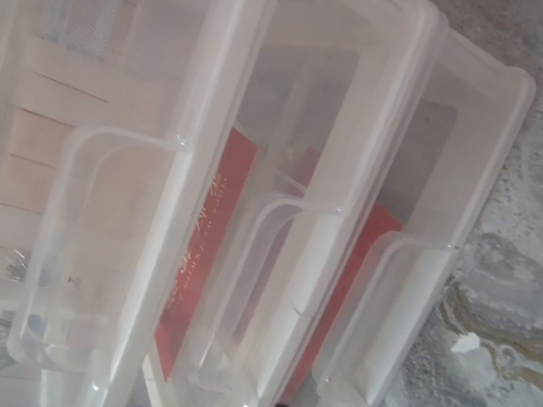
Are the camera and the point at (363, 211) separated by more than 30 centimetres? Nope
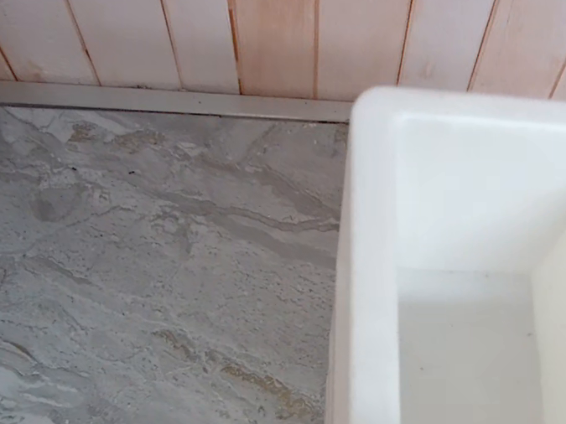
Are the camera and the point at (303, 240) separated by more than 90 centimetres? Nope
